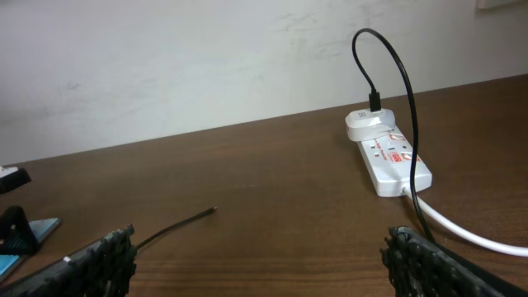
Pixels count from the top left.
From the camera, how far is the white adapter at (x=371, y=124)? 39.4 centimeters
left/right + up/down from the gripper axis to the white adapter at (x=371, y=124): Right 16.0 centimeters / down 6.2 centimeters
